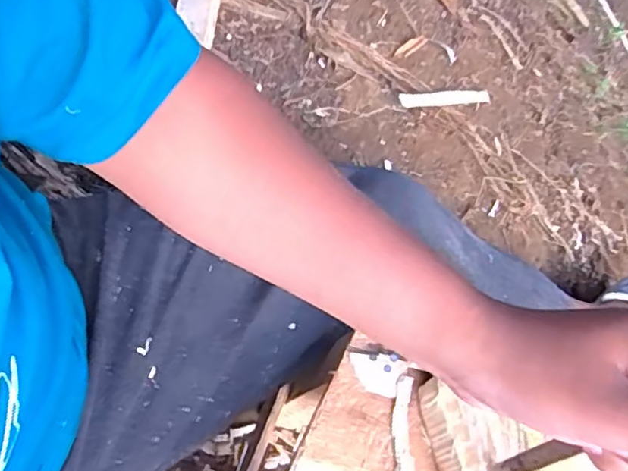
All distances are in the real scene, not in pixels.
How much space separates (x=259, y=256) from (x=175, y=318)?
0.524 feet

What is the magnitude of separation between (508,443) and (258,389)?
0.604 ft

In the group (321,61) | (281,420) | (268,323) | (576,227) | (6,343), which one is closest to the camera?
(6,343)

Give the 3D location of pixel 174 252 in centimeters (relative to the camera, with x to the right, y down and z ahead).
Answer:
(-10.8, 1.3, 46.1)

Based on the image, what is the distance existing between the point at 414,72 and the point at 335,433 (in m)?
0.640

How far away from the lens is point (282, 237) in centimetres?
30.2

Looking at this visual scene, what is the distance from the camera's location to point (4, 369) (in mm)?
262

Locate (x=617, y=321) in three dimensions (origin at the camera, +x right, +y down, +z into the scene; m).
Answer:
(0.138, 0.039, 0.287)

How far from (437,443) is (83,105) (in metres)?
0.324

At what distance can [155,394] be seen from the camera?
420mm

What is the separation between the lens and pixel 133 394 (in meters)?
0.405

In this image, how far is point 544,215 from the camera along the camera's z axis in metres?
0.925

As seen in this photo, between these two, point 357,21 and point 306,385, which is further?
point 357,21

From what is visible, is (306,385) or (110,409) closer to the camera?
(110,409)

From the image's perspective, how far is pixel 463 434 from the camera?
418 mm

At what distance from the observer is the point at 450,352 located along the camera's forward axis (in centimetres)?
29.2

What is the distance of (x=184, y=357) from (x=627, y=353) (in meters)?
0.285

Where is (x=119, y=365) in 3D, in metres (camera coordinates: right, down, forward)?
(-0.131, 0.087, 0.402)

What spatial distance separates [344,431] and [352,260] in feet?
0.576

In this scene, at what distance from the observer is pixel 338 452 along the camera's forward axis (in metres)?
0.416

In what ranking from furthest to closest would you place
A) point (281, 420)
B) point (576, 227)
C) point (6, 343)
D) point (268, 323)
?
point (576, 227) > point (281, 420) > point (268, 323) > point (6, 343)

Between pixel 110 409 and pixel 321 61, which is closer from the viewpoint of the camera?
pixel 110 409

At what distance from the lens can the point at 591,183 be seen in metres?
1.077
